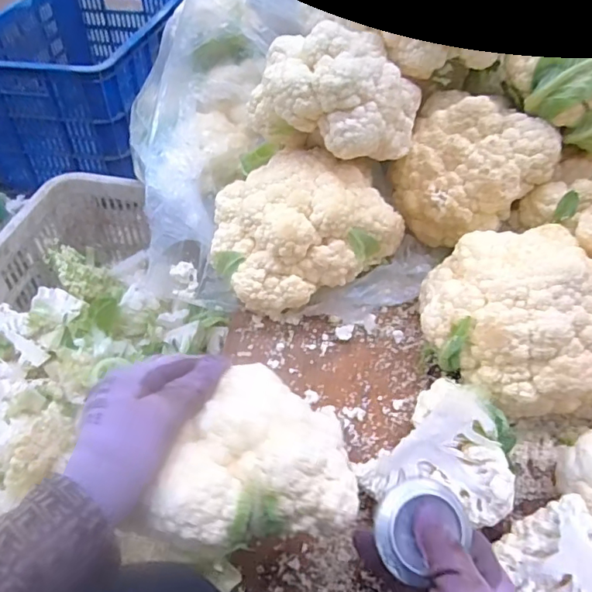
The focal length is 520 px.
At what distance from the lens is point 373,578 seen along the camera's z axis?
40.0 centimetres

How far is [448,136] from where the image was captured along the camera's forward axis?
0.56 meters

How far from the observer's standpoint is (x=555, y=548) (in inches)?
14.44

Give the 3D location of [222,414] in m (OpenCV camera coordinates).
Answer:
(-0.045, 0.073, 0.321)

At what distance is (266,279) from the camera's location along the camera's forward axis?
1.737 feet

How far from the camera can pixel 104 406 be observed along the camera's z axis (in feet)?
1.03

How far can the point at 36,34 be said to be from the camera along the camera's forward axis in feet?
4.42

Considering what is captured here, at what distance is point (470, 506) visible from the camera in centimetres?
38.4

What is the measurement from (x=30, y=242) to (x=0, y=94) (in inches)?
19.29

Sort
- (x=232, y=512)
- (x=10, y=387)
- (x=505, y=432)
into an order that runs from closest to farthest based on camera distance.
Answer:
(x=232, y=512)
(x=505, y=432)
(x=10, y=387)

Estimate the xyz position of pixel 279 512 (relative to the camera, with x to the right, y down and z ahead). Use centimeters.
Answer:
(-1.0, 12.9, 31.1)

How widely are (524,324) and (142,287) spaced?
52.5cm

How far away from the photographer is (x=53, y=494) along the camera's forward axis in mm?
281

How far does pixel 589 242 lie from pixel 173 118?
0.51 m

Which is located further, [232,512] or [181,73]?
[181,73]

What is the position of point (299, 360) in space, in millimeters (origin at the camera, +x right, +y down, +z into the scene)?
(4, 67, 540)

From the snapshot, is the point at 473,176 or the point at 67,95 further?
the point at 67,95

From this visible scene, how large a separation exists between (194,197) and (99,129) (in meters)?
0.58

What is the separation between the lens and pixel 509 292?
0.44 metres

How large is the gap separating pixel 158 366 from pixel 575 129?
479mm

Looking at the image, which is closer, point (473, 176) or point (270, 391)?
point (270, 391)

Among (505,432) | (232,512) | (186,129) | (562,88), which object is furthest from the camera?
(186,129)

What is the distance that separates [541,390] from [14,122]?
114.3 cm
